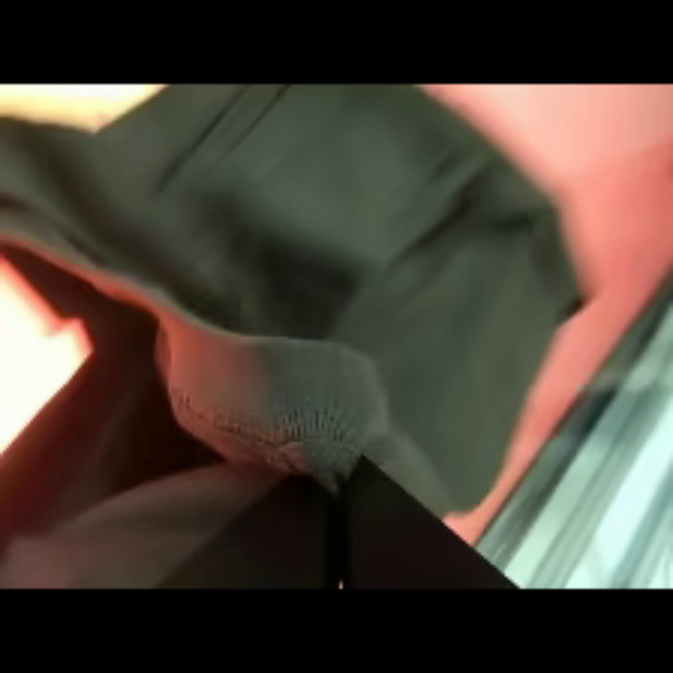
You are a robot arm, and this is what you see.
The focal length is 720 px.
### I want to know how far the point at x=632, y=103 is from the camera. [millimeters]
645

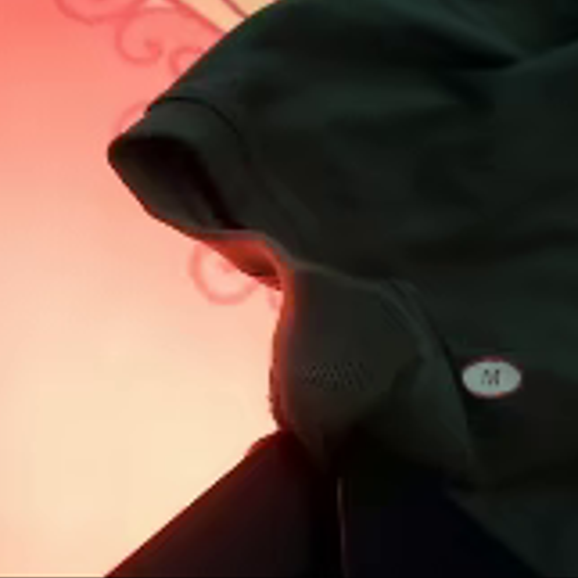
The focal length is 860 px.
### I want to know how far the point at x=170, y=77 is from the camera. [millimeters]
329

